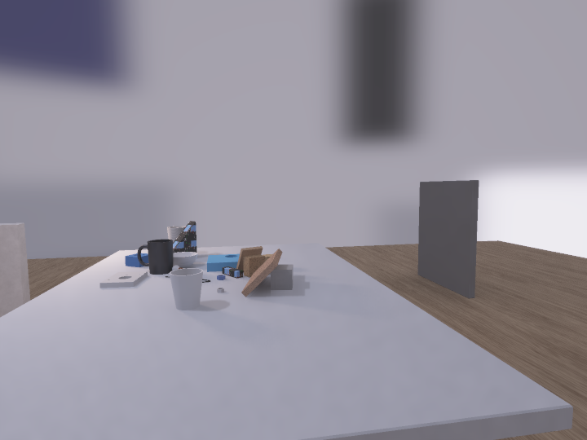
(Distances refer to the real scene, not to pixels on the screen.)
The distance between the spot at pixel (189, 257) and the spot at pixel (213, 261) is 3.3 inches.
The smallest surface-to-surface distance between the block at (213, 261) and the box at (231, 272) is 1.0 inches.
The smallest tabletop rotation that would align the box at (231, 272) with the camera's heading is 42°.
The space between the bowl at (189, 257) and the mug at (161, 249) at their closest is 0.3 inches.
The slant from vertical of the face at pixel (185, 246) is 0°.
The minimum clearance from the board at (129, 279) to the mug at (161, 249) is 0.6 inches.
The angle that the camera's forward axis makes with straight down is 85°.
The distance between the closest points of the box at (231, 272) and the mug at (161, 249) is 6.2 inches.
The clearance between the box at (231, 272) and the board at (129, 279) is 8.4 inches.
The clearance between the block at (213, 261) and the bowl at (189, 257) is 1.3 inches.
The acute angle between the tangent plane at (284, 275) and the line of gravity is 0°.
